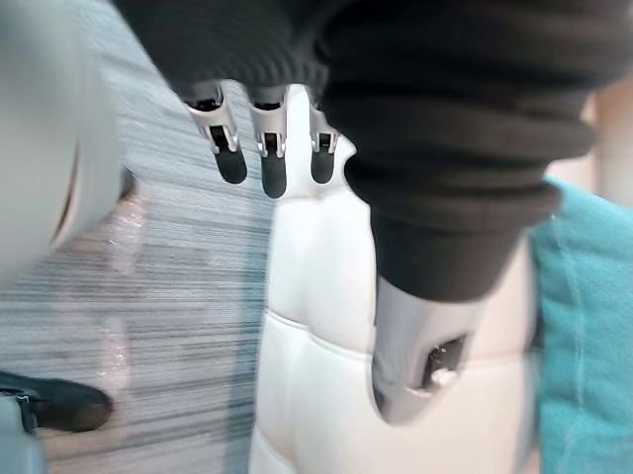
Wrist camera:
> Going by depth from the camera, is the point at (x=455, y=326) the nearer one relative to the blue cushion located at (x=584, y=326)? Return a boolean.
True
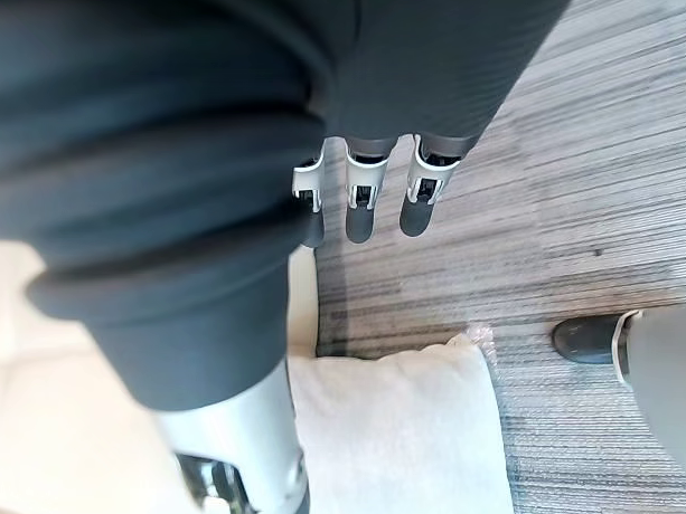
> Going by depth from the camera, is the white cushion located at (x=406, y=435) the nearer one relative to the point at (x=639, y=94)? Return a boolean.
True
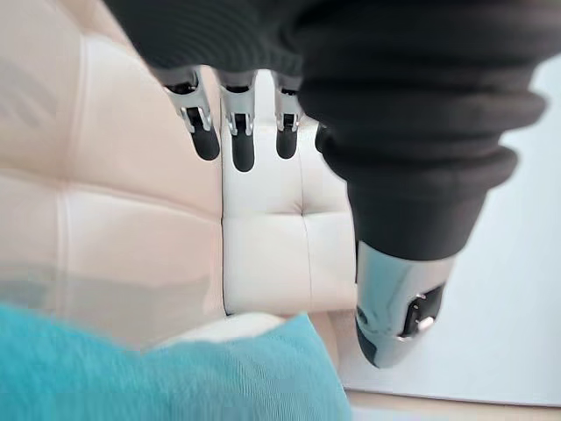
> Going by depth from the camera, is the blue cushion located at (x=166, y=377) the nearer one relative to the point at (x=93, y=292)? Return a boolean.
True
